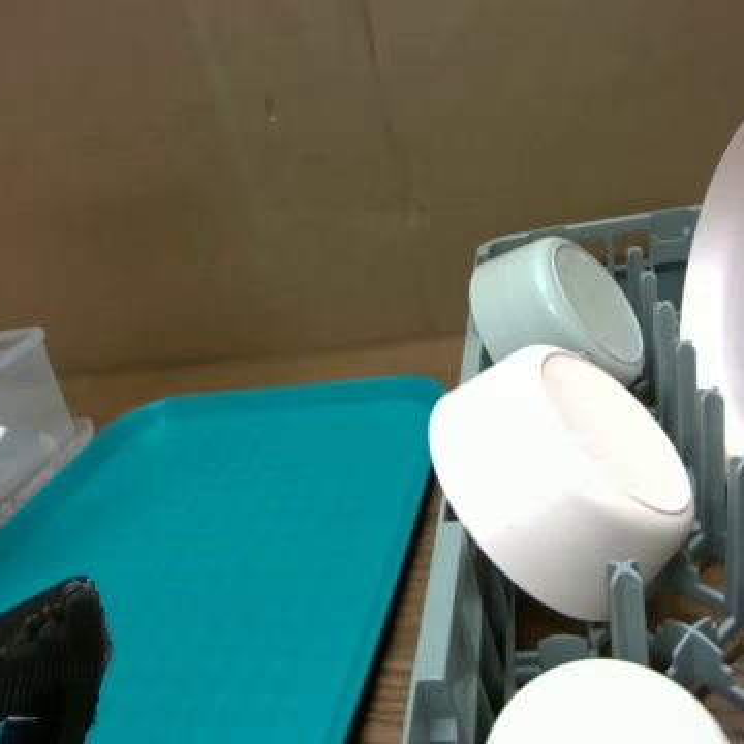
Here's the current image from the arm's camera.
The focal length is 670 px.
Input: If the gripper were to line up with the white bowl at (565, 486), would it shift left or right?
Output: right
Input: Can you tell how far the white bowl at (565, 486) is from the camera in inches? Number only.
Output: 9.1
